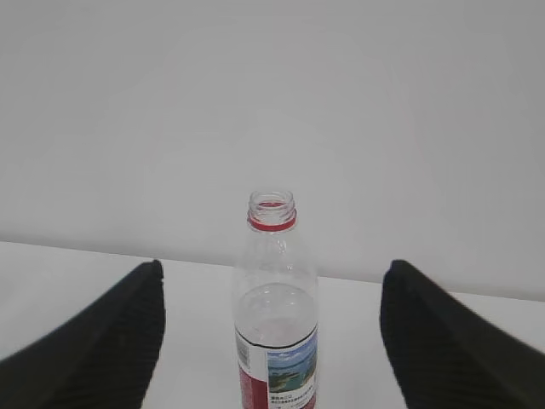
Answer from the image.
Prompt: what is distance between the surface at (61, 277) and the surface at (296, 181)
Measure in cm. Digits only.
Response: 33.3

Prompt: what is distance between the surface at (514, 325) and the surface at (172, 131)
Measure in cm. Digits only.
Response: 44.2

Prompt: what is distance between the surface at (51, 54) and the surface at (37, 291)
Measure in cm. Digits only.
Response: 29.0

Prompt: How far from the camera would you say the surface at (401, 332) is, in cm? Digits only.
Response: 10.2

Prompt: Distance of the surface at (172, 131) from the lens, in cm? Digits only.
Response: 50.1

